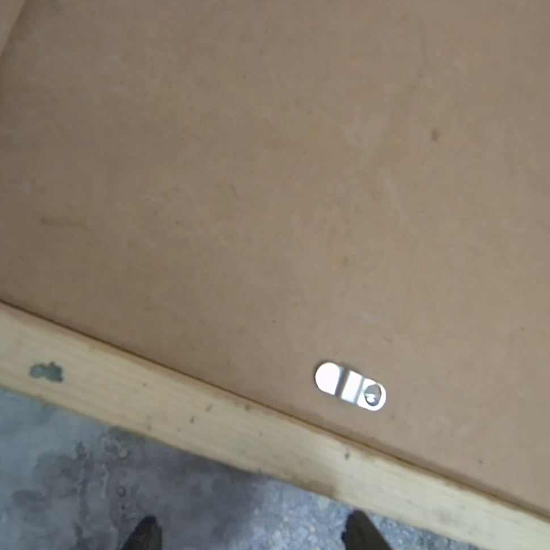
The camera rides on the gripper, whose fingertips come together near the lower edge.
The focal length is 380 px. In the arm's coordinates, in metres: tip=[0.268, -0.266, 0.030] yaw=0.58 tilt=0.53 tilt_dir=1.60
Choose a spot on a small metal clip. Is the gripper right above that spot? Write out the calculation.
Small metal clip: pixel (344, 383)
Spot straight below the gripper: (228, 500)
Error right in the image ~ 0.031 m
Error up in the image ~ 0.033 m
Image right, in the arm's axes = (cos(yaw), sin(yaw)) = (cos(0.58), sin(0.58)) = (0.836, 0.548)
Image up, in the arm's axes = (-sin(yaw), cos(yaw)) = (-0.548, 0.836)
Move = error right * image right + error up * image up = 0.031 * (0.836, 0.548) + 0.033 * (-0.548, 0.836) = (0.008, 0.045) m
Target = tip + move = (0.268, -0.266) + (0.008, 0.045) = (0.276, -0.221) m
Distance to move = sqrt(0.008**2 + 0.045**2) = 0.046 m
Lined up (within 0.02 m)? 0.046 >= 0.02, so no
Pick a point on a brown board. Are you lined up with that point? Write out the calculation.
Brown board: pixel (454, 180)
Spot straight below the gripper: (228, 500)
Error right in the image ~ 0.069 m
Error up in the image ~ 0.090 m
Image right, in the arm's axes = (cos(yaw), sin(yaw)) = (cos(0.58), sin(0.58)) = (0.836, 0.548)
Image up, in the arm's axes = (-sin(yaw), cos(yaw)) = (-0.548, 0.836)
Move = error right * image right + error up * image up = 0.069 * (0.836, 0.548) + 0.090 * (-0.548, 0.836) = (0.008, 0.113) m
Target = tip + move = (0.268, -0.266) + (0.008, 0.113) = (0.276, -0.153) m
Distance to move = sqrt(0.008**2 + 0.113**2) = 0.113 m
Lined up (within 0.02 m)? 0.113 >= 0.02, so no
